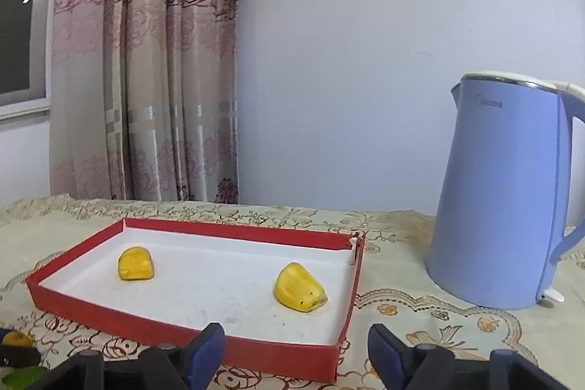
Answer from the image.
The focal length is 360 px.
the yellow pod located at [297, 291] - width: 4.5 centimeters
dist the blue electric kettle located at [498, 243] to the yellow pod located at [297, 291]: 19.8 centimeters
